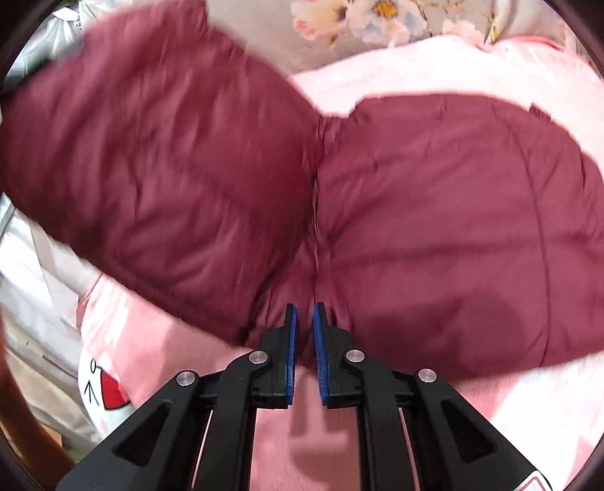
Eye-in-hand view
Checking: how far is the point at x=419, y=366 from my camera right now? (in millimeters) 105 mm
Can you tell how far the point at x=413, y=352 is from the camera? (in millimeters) 108 mm
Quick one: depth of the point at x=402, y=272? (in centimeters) 12.2 cm
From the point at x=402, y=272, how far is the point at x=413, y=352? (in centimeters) 4.5 cm
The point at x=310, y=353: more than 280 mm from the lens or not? no
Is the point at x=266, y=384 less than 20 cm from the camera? yes
